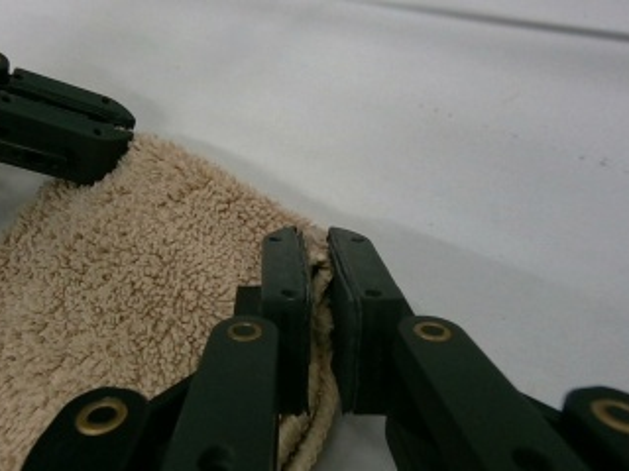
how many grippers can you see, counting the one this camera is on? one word Two
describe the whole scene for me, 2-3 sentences A fuzzy tan cloth lies on a white surface. The black gripper in the foreground has an edge of the cloth between its jaws, and another black gripper is at the cloth's far corner on the left. The rest of the surface in view looks mostly clear, apart from a few small dark marks.
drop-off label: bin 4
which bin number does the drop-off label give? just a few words Bin 4
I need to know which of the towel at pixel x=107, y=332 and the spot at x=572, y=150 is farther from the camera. spot at x=572, y=150
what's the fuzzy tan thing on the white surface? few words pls A tan towel or cloth
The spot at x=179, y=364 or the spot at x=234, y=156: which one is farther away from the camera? spot at x=234, y=156
